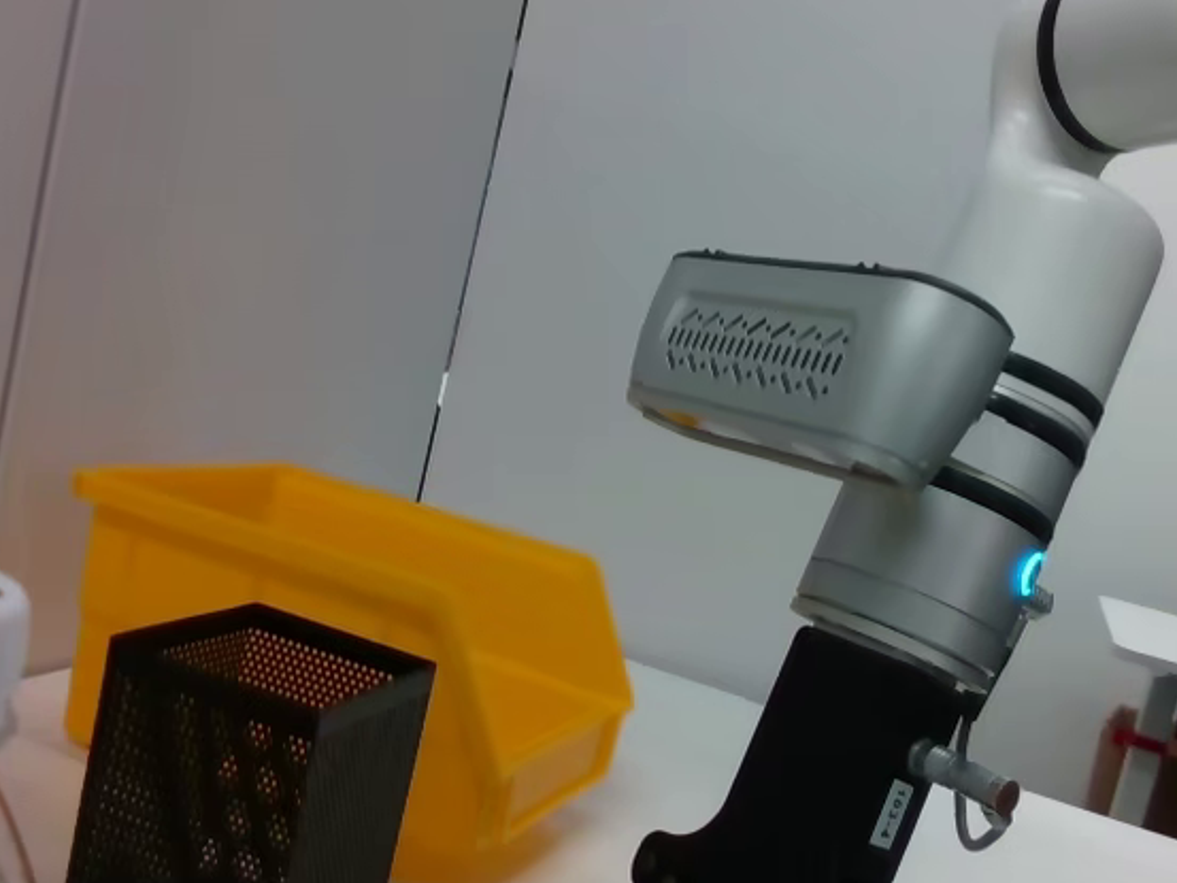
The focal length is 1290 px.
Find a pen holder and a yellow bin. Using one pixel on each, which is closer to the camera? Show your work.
Pen holder: pixel (256, 728), depth ≈ 36.1 cm
Yellow bin: pixel (507, 609), depth ≈ 61.0 cm
Comparison: 36.1 < 61.0
Closer to the camera: pen holder
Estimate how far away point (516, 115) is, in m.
0.929
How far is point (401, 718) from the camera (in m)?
0.403
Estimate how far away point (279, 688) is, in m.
0.436
